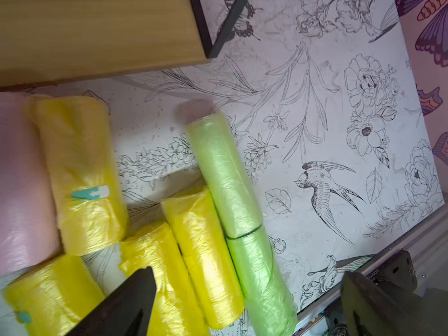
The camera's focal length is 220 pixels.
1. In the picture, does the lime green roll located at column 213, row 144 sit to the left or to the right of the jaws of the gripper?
left
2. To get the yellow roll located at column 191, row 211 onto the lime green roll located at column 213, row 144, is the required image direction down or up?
up
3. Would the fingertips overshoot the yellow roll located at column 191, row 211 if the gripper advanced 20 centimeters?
Yes.
